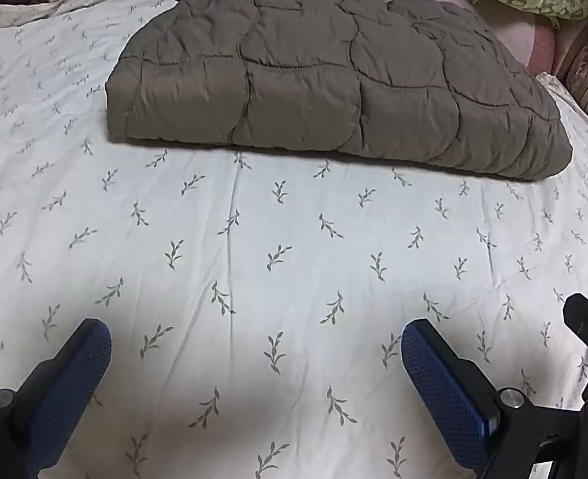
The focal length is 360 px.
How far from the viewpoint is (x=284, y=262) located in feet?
0.87

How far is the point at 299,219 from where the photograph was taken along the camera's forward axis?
11.60 inches

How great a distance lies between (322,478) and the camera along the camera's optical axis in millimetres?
178

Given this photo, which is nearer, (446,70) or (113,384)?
(113,384)

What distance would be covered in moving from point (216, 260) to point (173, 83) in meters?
0.16

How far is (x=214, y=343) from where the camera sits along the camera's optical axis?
218 millimetres

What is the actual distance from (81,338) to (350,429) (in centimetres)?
17.0

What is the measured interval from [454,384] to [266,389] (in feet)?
0.48

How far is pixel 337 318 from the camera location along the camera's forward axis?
0.24 metres

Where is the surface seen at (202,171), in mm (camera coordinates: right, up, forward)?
(-84, 62, 314)

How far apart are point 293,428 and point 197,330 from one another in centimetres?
8.8

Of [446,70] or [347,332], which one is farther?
[446,70]

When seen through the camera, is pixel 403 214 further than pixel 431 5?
No

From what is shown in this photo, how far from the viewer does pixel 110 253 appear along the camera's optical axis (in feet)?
0.80

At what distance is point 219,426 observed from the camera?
18.7 cm

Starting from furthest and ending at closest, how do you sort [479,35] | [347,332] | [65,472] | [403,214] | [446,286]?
[479,35] > [403,214] > [446,286] > [347,332] > [65,472]

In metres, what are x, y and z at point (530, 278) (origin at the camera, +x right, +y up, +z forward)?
(0.231, -0.040, 0.289)

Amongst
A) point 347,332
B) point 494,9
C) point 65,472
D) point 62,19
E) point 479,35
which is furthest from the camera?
point 494,9

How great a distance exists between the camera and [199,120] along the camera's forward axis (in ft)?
0.95

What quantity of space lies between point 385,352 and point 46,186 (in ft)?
1.04

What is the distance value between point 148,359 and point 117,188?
0.16 meters

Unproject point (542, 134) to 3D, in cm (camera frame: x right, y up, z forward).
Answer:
(28.0, 11.0, 31.4)

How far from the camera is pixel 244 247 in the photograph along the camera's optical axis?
0.27 metres
